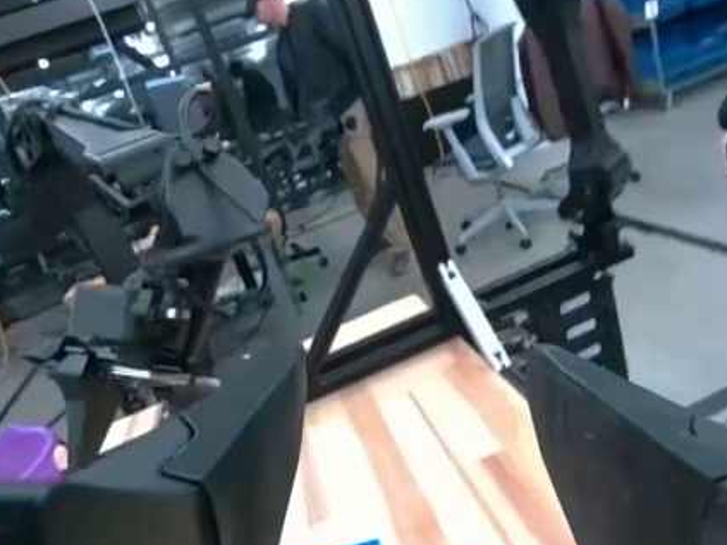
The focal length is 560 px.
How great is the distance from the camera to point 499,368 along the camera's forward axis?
653mm

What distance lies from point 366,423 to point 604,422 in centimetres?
59.2

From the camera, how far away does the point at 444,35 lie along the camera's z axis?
4.672 meters

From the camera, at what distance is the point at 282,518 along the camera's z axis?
0.295ft

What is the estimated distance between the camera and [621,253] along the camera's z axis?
30.67 inches

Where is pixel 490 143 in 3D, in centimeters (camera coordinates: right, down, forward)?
(66.2, -67.1, 288.9)

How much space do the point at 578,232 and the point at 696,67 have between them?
15.956 feet

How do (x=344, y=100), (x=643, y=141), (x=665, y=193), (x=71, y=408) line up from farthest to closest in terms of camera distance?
1. (x=643, y=141)
2. (x=665, y=193)
3. (x=344, y=100)
4. (x=71, y=408)

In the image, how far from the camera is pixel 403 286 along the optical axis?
9.490 feet

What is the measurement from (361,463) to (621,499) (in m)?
0.541

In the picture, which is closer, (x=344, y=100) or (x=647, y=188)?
(x=344, y=100)

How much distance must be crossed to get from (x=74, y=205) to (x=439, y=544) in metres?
0.472

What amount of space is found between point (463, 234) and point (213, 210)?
10.330ft

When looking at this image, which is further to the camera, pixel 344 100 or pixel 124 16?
pixel 124 16

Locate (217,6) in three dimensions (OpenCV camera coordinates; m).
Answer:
(-0.748, -1.364, 2.850)

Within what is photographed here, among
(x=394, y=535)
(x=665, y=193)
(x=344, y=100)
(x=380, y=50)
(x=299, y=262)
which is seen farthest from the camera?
(x=299, y=262)

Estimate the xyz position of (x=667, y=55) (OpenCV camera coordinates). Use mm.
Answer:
(2529, -1801, 4560)

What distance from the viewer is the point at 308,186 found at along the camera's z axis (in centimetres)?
207.9

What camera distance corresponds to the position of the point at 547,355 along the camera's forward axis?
0.096 m

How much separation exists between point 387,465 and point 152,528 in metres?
0.552

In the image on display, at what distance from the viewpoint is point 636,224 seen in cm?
294.0

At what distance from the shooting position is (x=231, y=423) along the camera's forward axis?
71mm

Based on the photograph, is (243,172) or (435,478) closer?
(243,172)
